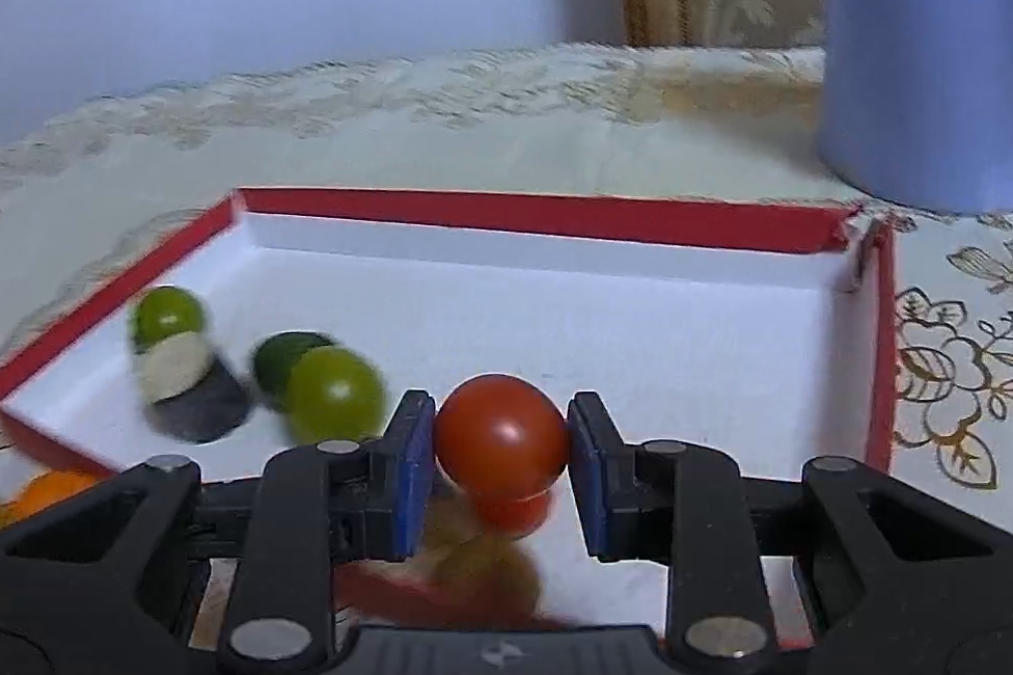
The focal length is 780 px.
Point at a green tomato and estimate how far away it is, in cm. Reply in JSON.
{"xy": [338, 397], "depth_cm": 24.5}
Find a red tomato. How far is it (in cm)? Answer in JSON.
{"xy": [499, 434], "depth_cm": 12.4}
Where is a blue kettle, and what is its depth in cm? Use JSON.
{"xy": [961, 64], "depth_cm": 31.1}
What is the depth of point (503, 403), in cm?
12.7
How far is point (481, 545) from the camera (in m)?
0.18
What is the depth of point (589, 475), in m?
0.10
